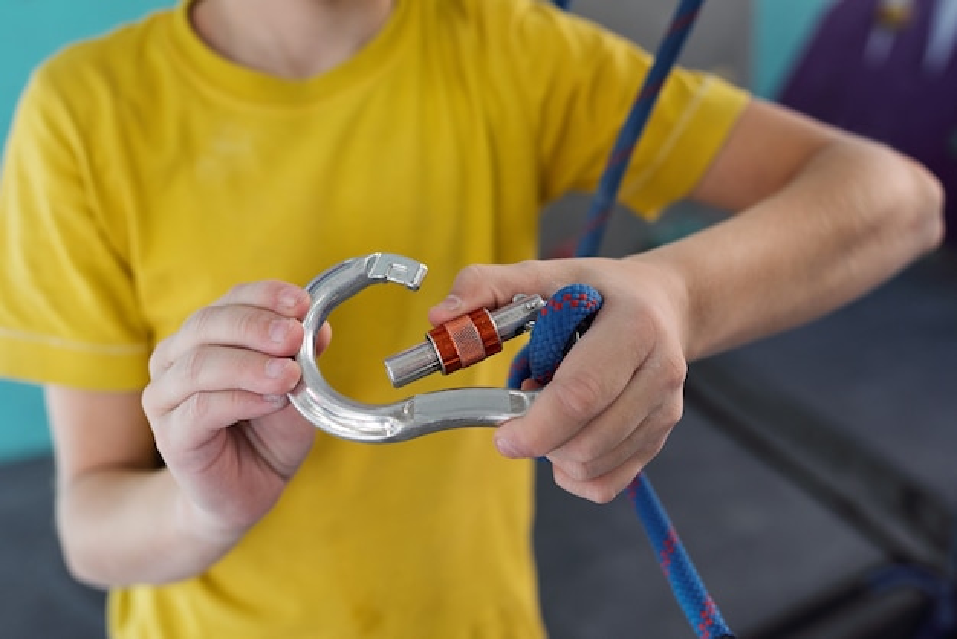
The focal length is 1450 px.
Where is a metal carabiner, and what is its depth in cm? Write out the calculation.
Position in the image: (408, 408)
Opposite edges: (304, 326), (525, 411)
Apparent size = √((525 - 304)² + (411 - 326)²) = 237 px
Real size ≈ 9.2 cm
Distance = focal length × real size / apparent size = 1450 × 9.2 / 237 = 56.3 cm
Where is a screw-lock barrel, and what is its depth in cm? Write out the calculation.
Position in the image: (463, 341)
Opposite edges: (389, 376), (543, 303)
Apparent size = √((543 - 389)² + (376 - 303)²) = 170 px
Real size ≈ 6.6 cm
Distance = focal length × real size / apparent size = 1450 × 6.6 / 170 = 56.3 cm
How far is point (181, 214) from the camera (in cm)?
79.8
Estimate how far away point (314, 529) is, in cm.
84.0
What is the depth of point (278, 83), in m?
0.819
